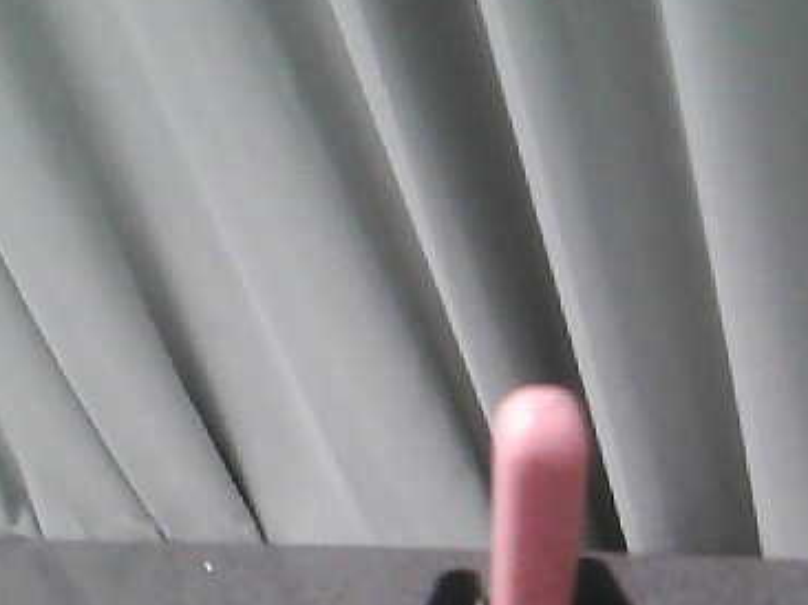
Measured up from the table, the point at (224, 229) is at 0.238 m.
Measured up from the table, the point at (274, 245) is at 0.223 m.
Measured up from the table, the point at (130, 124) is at 0.305 m.
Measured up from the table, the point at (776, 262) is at 0.171 m.
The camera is 0.365 m above the table.
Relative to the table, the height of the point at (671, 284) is 0.156 m.
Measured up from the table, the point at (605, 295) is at 0.160 m.
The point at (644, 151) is 0.230 m above the table.
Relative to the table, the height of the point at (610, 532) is 0.000 m.
